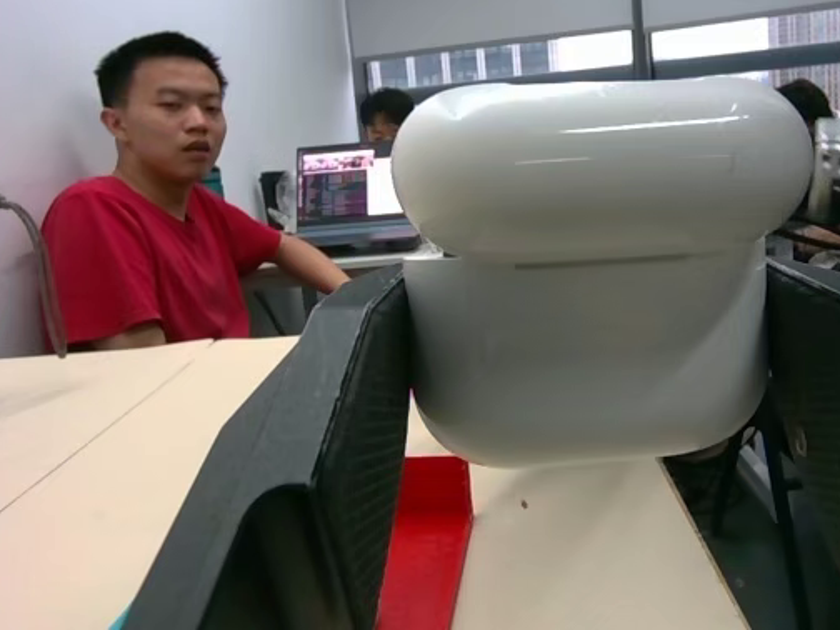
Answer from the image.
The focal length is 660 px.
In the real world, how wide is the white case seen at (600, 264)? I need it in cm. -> 5.0 cm.
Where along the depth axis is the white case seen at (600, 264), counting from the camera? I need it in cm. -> 8.6 cm.
